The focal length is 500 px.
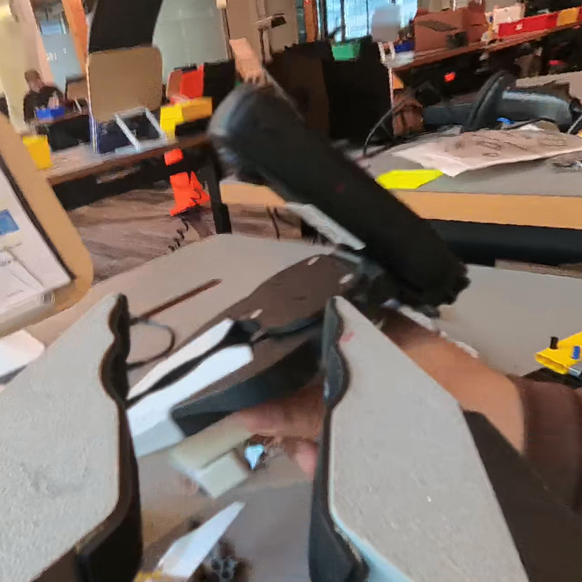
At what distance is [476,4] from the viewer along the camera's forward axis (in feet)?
13.04

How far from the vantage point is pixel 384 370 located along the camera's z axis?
103 millimetres

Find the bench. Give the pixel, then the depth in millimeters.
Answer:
[539, 317], 482 millimeters

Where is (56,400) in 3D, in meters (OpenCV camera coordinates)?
(-0.044, 0.021, 0.087)

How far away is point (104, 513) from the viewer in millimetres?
66

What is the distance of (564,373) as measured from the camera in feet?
1.17

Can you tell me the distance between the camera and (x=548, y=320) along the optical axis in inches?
18.77

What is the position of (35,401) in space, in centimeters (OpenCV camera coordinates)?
(-4.8, 2.1, 8.6)

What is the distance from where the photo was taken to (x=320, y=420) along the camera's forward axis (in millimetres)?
214

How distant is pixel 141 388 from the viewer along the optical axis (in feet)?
0.75

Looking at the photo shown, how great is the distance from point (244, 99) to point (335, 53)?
240.4 cm

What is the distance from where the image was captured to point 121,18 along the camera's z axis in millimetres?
1777
